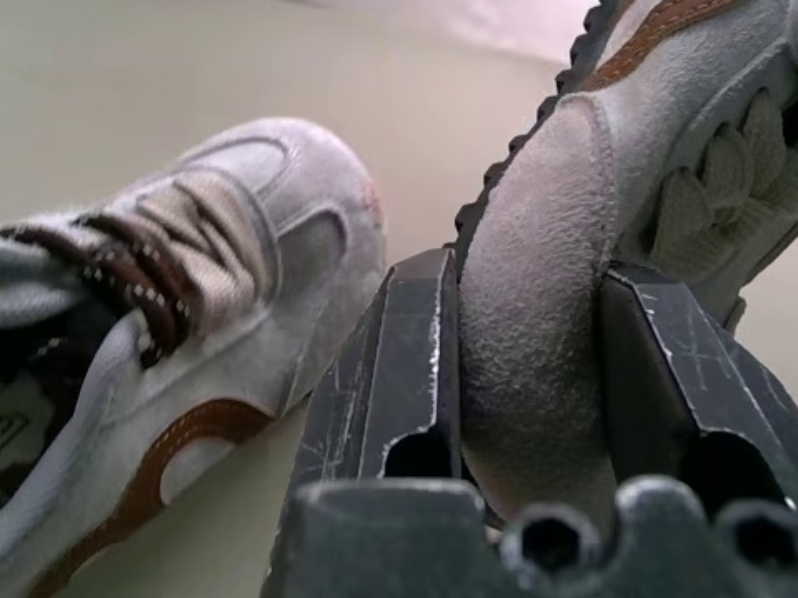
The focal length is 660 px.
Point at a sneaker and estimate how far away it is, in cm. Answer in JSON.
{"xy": [135, 333], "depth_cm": 12.1}
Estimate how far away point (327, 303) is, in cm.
17.6
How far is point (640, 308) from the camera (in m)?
0.08
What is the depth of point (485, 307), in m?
0.09
